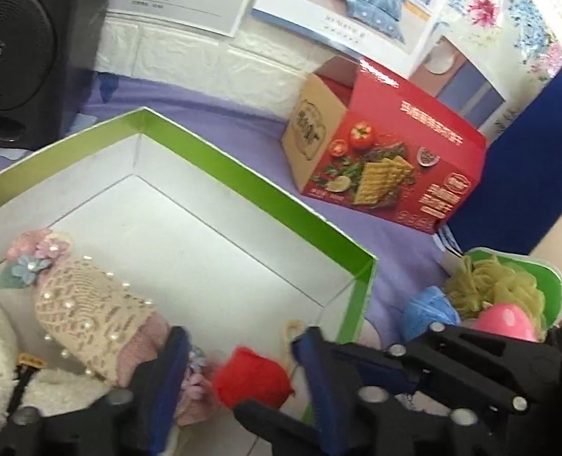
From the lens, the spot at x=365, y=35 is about 13.2 inches away.
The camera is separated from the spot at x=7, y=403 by 3.5 inches.
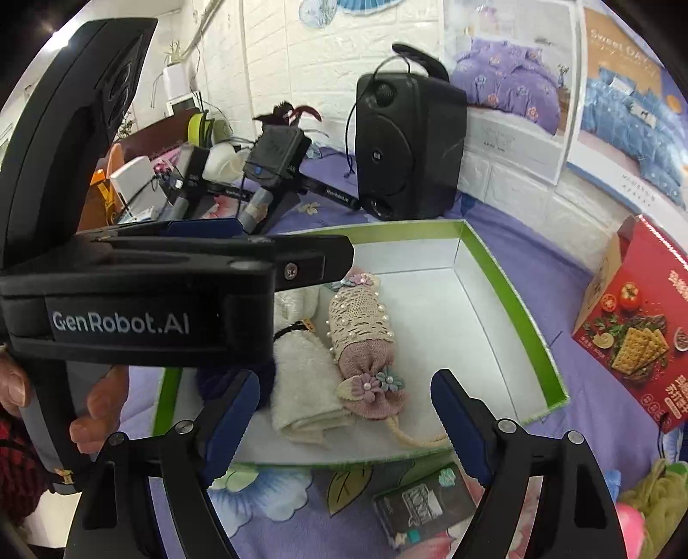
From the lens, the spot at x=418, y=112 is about 10.0 inches away.
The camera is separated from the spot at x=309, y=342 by 8.4 inches.
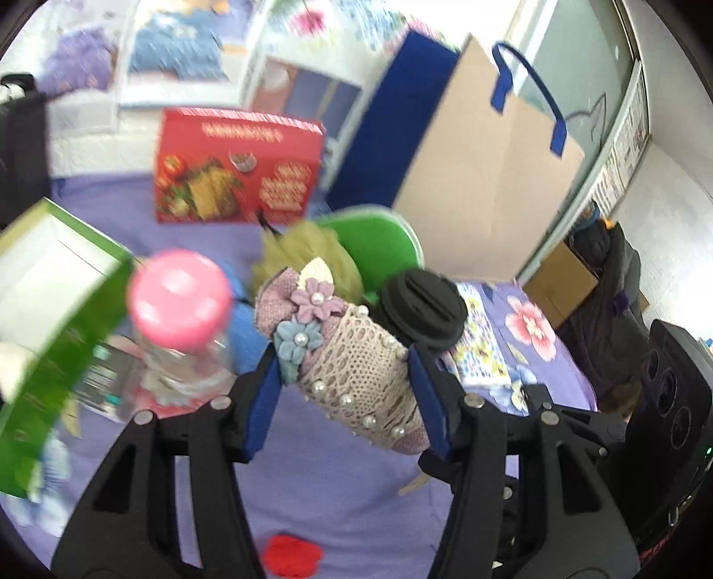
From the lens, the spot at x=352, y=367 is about 4.4 inches away.
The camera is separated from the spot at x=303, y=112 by 16.4 inches.
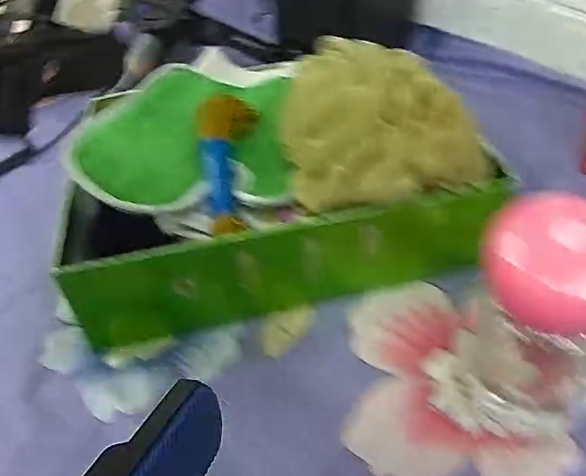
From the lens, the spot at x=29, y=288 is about 14.2 inches away.
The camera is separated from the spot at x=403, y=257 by 13.6 inches.
